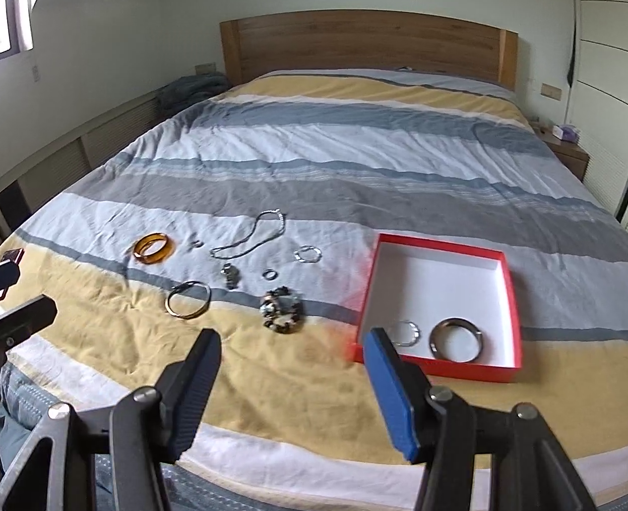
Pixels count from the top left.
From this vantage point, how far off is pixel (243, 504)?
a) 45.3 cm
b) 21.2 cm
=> b)
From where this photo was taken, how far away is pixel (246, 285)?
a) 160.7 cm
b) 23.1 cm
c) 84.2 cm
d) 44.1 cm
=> d)
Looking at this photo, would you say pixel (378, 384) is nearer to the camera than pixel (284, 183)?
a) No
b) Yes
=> b)
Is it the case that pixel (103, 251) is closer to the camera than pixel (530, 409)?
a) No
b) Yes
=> a)
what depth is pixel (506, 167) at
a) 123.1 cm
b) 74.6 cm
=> b)
